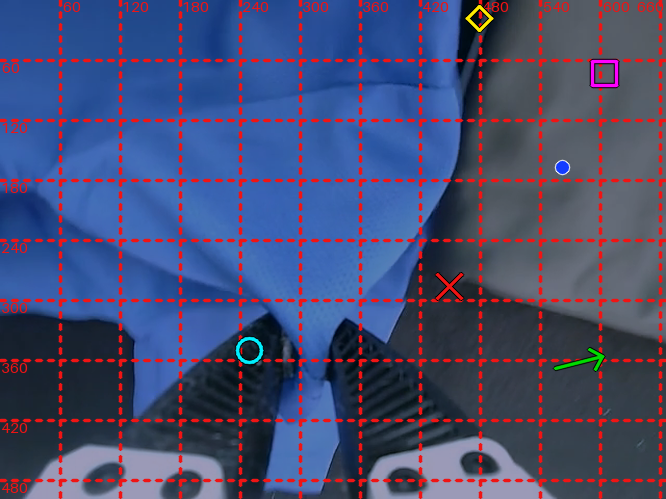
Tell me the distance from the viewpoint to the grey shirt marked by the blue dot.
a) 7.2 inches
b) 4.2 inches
a) 7.2 inches
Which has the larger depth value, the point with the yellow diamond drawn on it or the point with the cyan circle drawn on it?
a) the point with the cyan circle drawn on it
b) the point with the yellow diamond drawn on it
b) the point with the yellow diamond drawn on it
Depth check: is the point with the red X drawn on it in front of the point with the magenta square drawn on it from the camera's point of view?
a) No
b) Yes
a) No
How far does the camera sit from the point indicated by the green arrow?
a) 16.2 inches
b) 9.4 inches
b) 9.4 inches
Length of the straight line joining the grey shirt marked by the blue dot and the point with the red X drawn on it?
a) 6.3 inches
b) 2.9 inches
b) 2.9 inches
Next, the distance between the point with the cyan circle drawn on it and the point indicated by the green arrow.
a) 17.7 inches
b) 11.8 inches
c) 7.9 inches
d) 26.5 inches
c) 7.9 inches
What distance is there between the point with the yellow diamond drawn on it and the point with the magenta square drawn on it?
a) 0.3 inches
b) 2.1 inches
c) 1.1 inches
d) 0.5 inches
b) 2.1 inches
